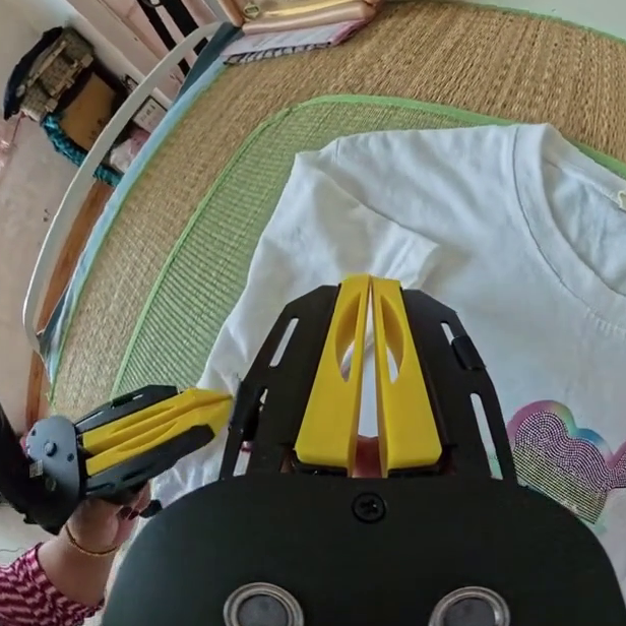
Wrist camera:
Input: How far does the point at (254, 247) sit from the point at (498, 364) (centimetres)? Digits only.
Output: 25.8
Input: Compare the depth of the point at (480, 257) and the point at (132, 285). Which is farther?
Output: point at (132, 285)
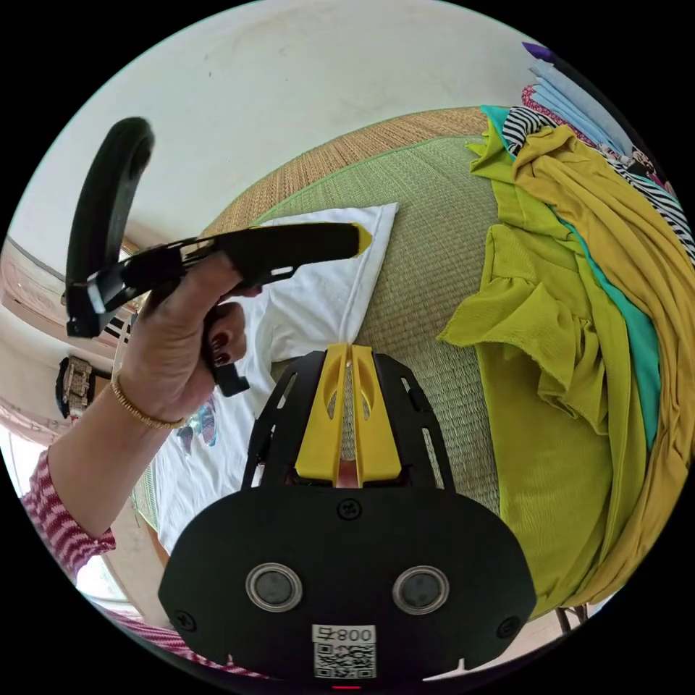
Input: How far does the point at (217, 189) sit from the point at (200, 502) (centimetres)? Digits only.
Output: 87.9
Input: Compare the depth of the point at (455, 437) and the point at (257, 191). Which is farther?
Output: point at (257, 191)
